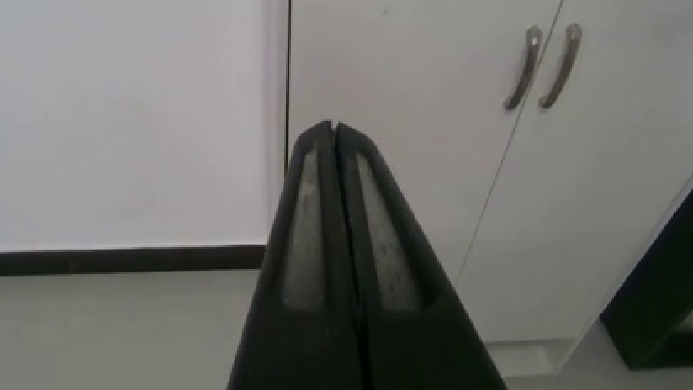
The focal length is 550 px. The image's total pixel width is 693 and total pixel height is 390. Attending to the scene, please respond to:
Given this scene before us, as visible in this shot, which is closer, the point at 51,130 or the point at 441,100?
the point at 441,100

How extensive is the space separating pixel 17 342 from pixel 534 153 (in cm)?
106.1

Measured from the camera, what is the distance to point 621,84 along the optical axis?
2.162 feet

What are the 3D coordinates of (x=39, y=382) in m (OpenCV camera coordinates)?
(-0.613, 0.376, 1.052)

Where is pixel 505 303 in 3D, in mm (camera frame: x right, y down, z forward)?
(268, 184, 981)

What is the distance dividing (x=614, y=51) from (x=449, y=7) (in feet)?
0.678

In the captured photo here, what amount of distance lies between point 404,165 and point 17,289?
3.165ft

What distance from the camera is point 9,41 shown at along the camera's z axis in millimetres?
806

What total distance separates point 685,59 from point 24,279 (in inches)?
50.36

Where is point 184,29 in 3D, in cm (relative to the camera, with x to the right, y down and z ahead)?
(-26.1, -26.6, 84.3)

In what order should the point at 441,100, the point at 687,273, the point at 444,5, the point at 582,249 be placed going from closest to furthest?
the point at 444,5 → the point at 441,100 → the point at 582,249 → the point at 687,273

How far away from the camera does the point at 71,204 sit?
1076 mm

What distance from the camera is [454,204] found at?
76.7 cm

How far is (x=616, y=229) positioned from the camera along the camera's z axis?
0.863 m

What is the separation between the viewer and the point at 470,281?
2.993ft

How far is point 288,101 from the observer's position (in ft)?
1.921

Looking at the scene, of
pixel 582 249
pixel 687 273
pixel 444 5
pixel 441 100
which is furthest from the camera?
pixel 687 273

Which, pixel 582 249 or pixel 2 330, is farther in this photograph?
pixel 2 330

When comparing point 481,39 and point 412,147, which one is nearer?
point 481,39

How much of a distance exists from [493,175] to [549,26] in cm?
21.6

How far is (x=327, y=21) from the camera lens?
526mm

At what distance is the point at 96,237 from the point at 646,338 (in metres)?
1.152

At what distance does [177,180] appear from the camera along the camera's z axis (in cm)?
107.3
